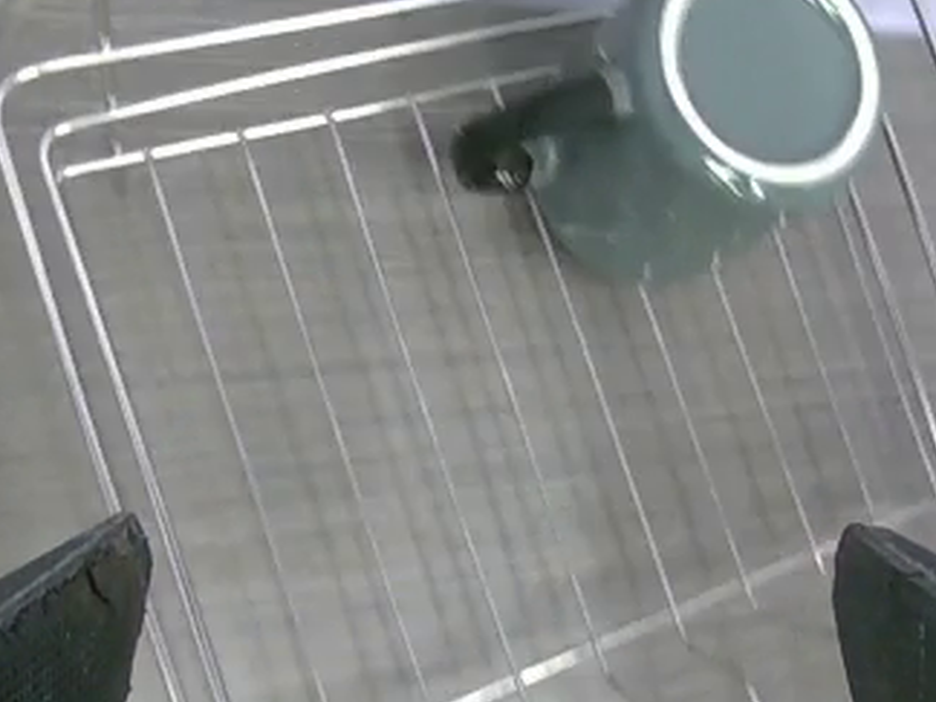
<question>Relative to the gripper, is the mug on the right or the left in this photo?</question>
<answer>right</answer>
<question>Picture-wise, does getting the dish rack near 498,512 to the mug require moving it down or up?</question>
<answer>up</answer>
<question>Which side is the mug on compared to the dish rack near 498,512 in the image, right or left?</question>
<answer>right</answer>
